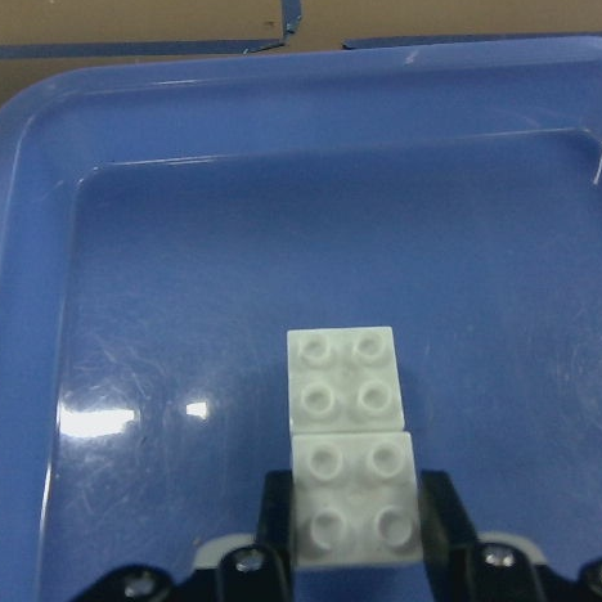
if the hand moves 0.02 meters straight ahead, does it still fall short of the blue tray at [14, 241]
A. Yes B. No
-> A.
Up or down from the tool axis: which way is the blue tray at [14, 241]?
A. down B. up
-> B.
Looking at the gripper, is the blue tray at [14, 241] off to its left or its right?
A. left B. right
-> A.
